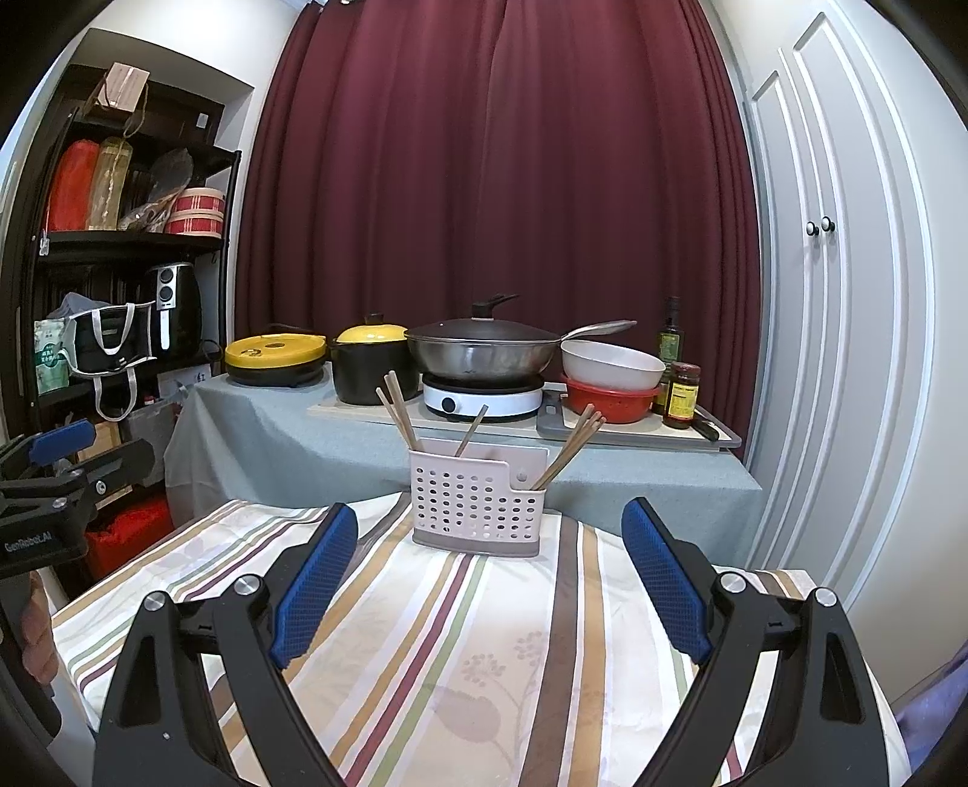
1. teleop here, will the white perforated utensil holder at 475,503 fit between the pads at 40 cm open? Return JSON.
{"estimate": true}
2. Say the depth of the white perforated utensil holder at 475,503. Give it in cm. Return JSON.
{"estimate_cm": 48.5}
